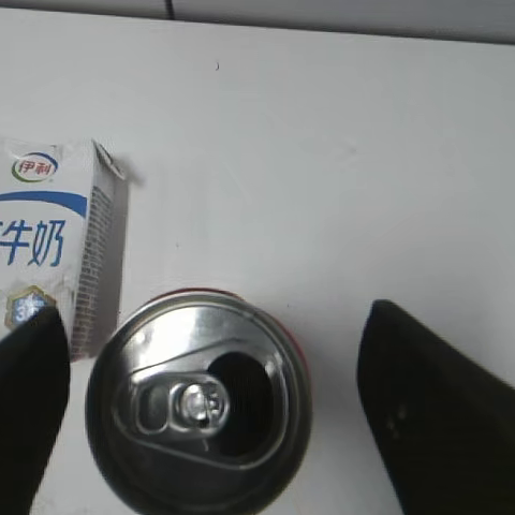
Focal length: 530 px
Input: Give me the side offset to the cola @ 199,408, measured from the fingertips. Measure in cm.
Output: Roughly 0.4 centimeters left for the cola @ 199,408.
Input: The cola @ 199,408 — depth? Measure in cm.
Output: Estimated at 12.2 centimeters.
